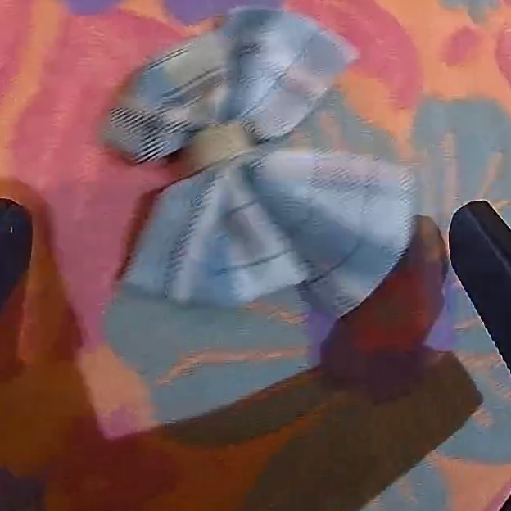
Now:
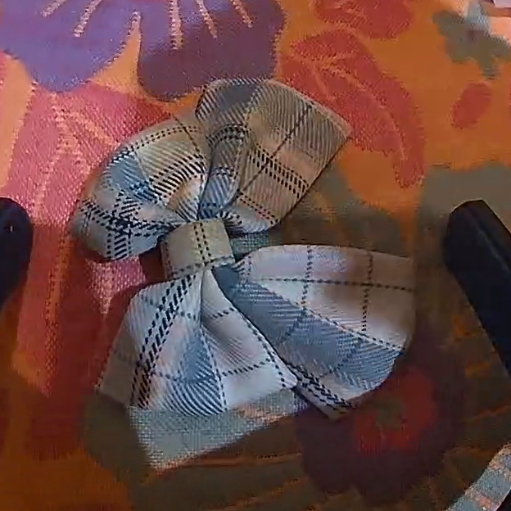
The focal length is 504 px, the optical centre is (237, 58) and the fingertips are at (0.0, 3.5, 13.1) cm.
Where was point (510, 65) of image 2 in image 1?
[497, 15]
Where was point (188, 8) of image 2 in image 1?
out of view
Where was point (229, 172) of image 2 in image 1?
[248, 83]
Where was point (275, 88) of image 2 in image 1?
[288, 17]
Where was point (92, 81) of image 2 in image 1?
[119, 6]
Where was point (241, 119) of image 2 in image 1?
[259, 39]
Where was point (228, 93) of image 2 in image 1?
[247, 17]
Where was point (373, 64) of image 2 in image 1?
[373, 3]
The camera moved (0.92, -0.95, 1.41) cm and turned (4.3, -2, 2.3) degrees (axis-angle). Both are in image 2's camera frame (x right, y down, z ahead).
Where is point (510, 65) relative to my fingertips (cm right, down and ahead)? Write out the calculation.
Match in image 1: (497, 15)
Lens distortion: too large to triangulate
Estimated depth: about 14.1 cm
Right of the camera: about 8.5 cm
Down from the camera: about 0.2 cm
Offset = (right, down, depth) - fingertips = (8.5, 0.2, 14.1) - (0.0, 3.5, 13.1) = (8.5, -3.3, 1.0) cm
If I closed now, would that point be between the fingertips? no
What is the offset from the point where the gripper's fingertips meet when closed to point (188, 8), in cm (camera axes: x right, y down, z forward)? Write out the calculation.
Match in image 1: out of view, so can't triangulate
Estimated depth: about 14.9 cm
Right of the camera = (x - centre x) * depth / focal length = (188 - 237) * 14.9 / 504 = -1.4 cm
Down from the camera = (y - centre y) * depth / focal length = (8 - 58) * 14.9 / 504 = -1.5 cm
Offset = (right, down, depth) - fingertips = (-1.4, -1.5, 14.9) - (0.0, 3.5, 13.1) = (-1.4, -5.0, 1.8) cm
If I closed now, would that point be between the fingertips? no
